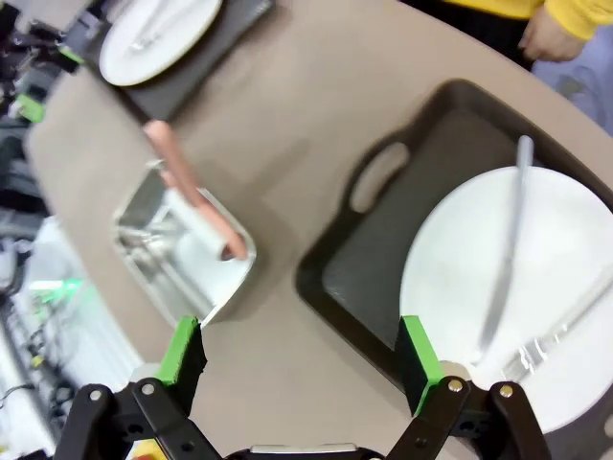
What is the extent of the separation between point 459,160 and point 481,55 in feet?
0.494

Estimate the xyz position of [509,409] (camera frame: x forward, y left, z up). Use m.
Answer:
(0.081, -0.059, -0.051)

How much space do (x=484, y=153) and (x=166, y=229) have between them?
1.289ft

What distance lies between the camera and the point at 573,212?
271 mm

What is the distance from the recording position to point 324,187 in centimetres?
37.4

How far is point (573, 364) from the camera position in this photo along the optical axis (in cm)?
24.9

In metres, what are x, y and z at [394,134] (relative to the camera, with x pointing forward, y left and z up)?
(0.325, -0.085, 0.099)

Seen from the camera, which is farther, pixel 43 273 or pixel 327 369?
pixel 43 273

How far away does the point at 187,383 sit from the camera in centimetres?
11.1

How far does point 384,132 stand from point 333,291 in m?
0.180

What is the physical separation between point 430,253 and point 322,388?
177 millimetres

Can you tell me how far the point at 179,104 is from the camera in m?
0.456

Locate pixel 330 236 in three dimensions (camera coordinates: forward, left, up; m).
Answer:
(0.339, -0.023, -0.001)

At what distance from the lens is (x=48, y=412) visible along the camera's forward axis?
63.8 centimetres

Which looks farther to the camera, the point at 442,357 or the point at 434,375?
the point at 442,357

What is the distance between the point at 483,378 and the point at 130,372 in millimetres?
624

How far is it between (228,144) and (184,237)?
0.130 meters

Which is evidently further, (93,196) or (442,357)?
(93,196)

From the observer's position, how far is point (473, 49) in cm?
34.7

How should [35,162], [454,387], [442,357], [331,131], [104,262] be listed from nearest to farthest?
[454,387] < [442,357] < [331,131] < [104,262] < [35,162]

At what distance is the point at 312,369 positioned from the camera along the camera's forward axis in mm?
346

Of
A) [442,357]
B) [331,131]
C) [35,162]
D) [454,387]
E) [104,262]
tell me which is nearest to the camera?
[454,387]

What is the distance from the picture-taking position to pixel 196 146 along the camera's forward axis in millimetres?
435
